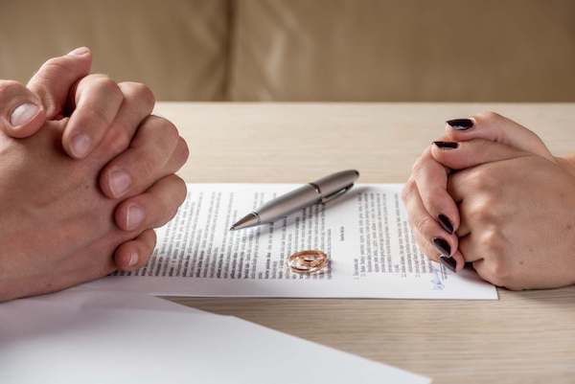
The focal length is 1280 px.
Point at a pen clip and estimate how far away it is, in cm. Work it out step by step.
Position in the image: (335, 194)
Opposite edges: (321, 202), (353, 185)
Span in pixels = sqrt((353 - 321)^2 + (202 - 185)^2) = 36 px
True span ≈ 2.3 cm
Distance from the camera = focal length * true span / span in pixels = 1280 * 2.3 / 36 = 81.8 cm
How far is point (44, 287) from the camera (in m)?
0.708
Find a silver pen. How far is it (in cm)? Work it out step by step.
Position in the image: (300, 198)
Opposite edges: (230, 229), (358, 174)
Span in pixels = sqrt((358 - 230)^2 + (229 - 174)^2) = 139 px
True span ≈ 8.9 cm
Distance from the camera = focal length * true span / span in pixels = 1280 * 8.9 / 139 = 82.0 cm
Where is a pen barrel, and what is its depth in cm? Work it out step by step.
Position in the image: (288, 203)
Opposite edges: (259, 215), (317, 192)
Span in pixels = sqrt((317 - 259)^2 + (215 - 192)^2) = 62 px
True span ≈ 4.0 cm
Distance from the camera = focal length * true span / span in pixels = 1280 * 4.0 / 62 = 82.6 cm
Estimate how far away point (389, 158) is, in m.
0.904
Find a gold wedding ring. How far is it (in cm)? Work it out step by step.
Position in the image: (308, 261)
Opposite edges: (287, 263), (327, 259)
Span in pixels = sqrt((327 - 287)^2 + (263 - 259)^2) = 40 px
True span ≈ 2.3 cm
Distance from the camera = focal length * true span / span in pixels = 1280 * 2.3 / 40 = 73.6 cm
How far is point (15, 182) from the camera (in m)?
0.704
